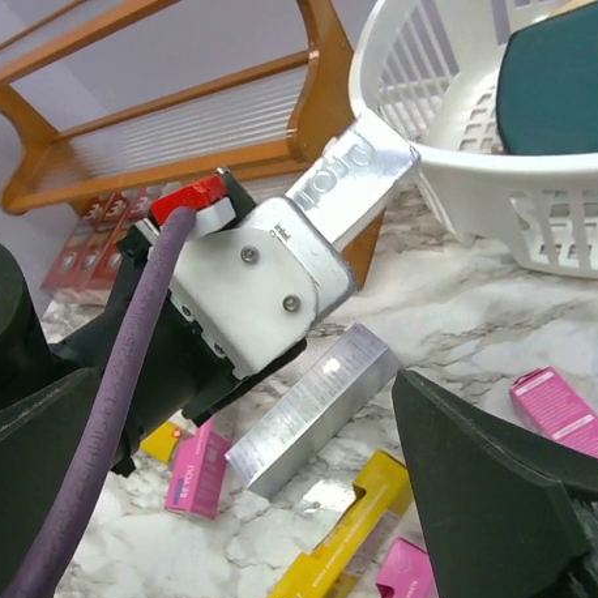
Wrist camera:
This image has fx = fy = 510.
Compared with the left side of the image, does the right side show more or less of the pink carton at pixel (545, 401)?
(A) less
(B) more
B
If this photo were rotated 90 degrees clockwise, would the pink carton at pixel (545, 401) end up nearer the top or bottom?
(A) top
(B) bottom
B
